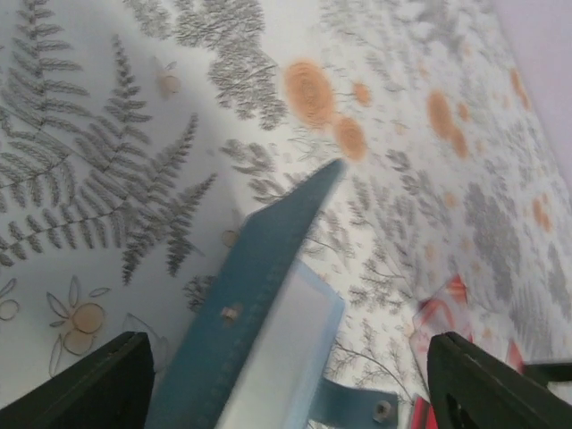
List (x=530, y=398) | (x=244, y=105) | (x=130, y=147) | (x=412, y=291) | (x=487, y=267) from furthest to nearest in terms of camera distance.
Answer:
(x=487, y=267) > (x=412, y=291) > (x=244, y=105) > (x=130, y=147) > (x=530, y=398)

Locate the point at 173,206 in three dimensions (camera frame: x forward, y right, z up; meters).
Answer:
(0.162, -0.047, 0.004)

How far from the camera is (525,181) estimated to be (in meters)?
0.502

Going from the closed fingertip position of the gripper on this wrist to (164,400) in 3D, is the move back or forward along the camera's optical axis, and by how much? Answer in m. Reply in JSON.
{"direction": "forward", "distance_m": 0.042}

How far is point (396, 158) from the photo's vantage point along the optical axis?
0.943 feet

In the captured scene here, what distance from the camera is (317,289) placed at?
0.194 metres

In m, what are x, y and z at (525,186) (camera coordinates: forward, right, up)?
(0.499, 0.310, 0.036)

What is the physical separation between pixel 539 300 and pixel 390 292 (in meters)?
0.337

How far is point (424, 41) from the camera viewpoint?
34.5cm

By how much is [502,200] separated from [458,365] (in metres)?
0.412

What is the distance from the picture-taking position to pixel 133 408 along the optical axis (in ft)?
0.295

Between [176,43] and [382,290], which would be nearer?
[176,43]

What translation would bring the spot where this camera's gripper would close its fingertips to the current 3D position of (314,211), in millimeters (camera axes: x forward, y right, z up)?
(26, 7, 35)

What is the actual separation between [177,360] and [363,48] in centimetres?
23.8

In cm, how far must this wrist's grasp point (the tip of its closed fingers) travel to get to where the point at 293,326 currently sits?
8.9

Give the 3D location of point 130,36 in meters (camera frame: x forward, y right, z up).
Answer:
(0.157, -0.064, 0.073)

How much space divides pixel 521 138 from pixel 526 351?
0.894ft

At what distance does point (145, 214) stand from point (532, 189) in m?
0.533

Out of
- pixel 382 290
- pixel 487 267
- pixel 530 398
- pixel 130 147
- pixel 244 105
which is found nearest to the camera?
pixel 530 398

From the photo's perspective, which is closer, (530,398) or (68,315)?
(530,398)

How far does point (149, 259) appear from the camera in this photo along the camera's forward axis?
0.498 ft

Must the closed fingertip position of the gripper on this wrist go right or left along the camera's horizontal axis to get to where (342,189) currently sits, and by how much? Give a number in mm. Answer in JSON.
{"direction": "right", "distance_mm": 34}

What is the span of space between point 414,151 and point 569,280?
0.467m

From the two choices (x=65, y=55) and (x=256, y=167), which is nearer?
(x=65, y=55)

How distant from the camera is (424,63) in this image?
13.44 inches

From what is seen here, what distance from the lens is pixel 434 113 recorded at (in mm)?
343

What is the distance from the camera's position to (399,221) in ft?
0.918
